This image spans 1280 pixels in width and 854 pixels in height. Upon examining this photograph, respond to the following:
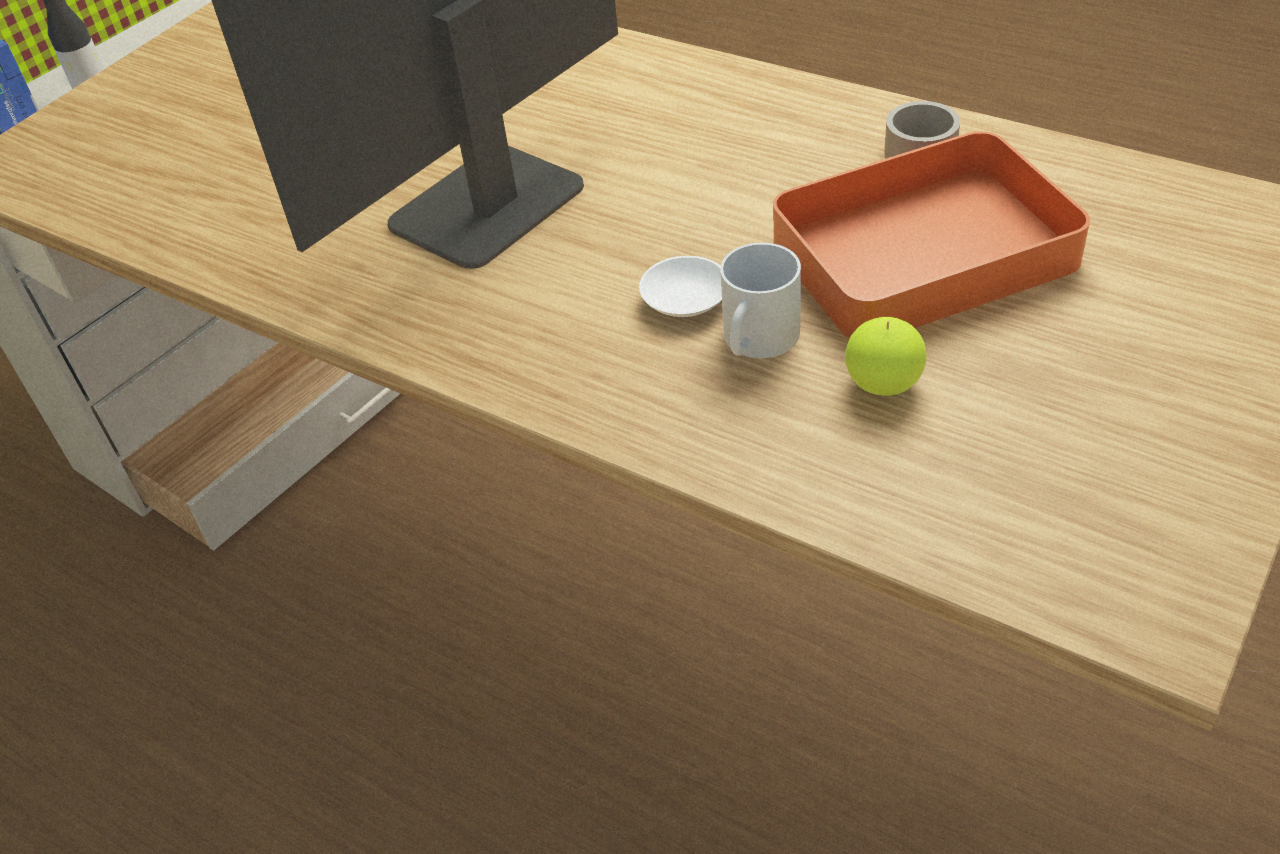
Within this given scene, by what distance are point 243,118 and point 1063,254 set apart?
1155 mm

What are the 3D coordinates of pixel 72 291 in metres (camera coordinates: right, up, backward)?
(-0.891, 0.213, -2.016)

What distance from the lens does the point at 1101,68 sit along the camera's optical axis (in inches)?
132.07

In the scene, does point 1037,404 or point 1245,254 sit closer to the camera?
point 1037,404

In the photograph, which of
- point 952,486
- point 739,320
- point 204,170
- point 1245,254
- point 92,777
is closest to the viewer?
point 952,486

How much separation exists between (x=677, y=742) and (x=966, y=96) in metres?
2.002

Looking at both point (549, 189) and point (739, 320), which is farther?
point (549, 189)

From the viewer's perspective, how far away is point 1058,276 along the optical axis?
57.51 inches

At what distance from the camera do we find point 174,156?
1800 mm

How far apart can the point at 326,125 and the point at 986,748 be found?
1.371 meters

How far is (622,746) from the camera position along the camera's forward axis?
2080 millimetres

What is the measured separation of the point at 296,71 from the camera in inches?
52.17

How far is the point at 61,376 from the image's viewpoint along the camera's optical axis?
2.264 m

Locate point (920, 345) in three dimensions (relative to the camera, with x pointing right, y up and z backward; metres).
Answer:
(0.287, 0.084, -1.316)

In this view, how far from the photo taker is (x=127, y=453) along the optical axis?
2415 millimetres

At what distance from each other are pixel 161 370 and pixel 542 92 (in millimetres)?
1014

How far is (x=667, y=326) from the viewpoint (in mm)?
1462
